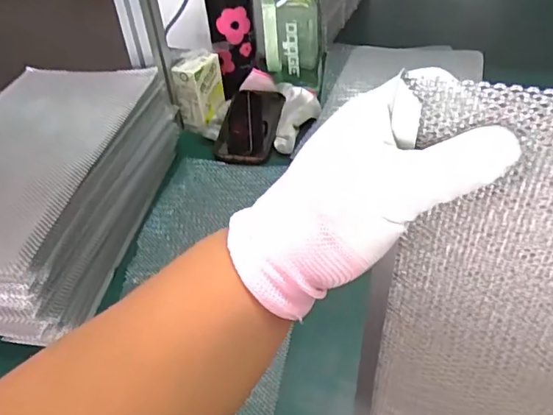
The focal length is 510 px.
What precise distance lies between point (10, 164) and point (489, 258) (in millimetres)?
571

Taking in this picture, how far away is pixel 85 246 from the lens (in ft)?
1.78

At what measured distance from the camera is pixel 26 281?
460mm

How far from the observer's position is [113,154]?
57.7 cm

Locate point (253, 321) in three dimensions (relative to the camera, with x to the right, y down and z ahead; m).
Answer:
(-0.010, 0.052, 0.231)

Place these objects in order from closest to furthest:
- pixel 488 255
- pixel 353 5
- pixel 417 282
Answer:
pixel 488 255, pixel 417 282, pixel 353 5

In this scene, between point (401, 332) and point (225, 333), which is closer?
point (225, 333)

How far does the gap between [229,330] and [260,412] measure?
0.834ft

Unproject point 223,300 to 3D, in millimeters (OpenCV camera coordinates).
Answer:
(-24, 41, 226)

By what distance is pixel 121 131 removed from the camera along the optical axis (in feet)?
1.94

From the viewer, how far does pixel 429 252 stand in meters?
0.26

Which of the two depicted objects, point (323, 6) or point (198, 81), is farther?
point (323, 6)

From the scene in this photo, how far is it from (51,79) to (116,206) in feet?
0.71

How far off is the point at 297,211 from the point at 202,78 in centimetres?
57.1

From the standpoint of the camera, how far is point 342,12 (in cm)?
100.4

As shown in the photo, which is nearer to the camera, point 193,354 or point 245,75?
point 193,354

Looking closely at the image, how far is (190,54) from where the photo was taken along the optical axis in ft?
2.52

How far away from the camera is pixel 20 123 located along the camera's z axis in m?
0.66

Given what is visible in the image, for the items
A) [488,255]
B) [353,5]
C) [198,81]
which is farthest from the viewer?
[353,5]

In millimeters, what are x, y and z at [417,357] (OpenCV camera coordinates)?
(87, 93, 317)

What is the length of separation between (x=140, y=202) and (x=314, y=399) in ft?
1.12

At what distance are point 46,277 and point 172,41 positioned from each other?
1.914 ft

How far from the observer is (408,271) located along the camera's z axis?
10.88 inches
